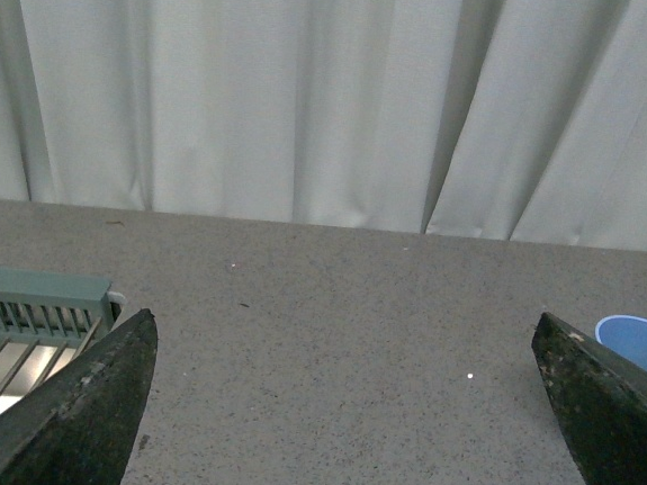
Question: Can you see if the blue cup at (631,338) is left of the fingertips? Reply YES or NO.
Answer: NO

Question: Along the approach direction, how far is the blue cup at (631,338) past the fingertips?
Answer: It's 216 mm.

